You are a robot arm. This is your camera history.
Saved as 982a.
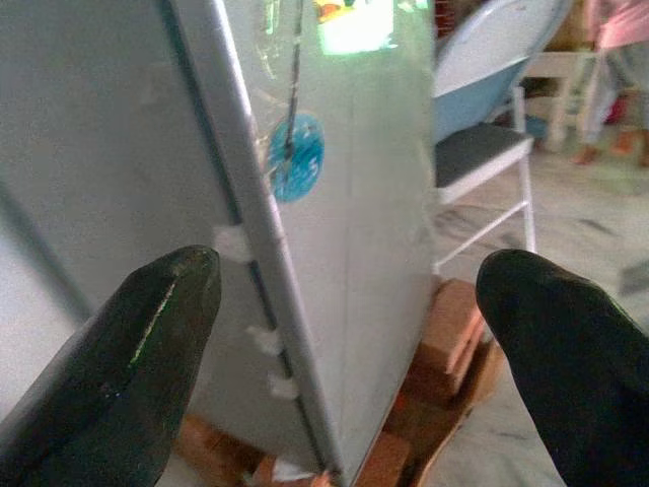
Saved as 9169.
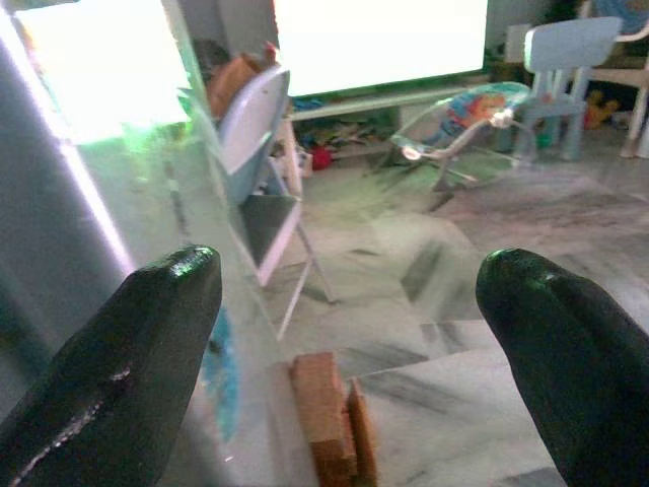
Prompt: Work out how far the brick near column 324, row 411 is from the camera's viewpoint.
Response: about 77.7 cm

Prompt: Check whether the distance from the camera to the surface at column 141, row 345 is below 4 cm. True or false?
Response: false

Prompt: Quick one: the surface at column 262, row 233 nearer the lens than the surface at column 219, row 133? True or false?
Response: false

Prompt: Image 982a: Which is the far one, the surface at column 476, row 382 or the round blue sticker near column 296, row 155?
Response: the surface at column 476, row 382

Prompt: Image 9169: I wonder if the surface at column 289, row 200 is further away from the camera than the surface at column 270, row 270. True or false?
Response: true

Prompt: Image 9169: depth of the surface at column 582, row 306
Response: about 7.0 cm

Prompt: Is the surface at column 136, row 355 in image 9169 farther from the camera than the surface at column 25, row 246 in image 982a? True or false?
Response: false

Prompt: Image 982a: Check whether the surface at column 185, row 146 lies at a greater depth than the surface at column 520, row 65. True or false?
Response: false

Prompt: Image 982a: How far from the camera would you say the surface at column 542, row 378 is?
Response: about 7.8 cm

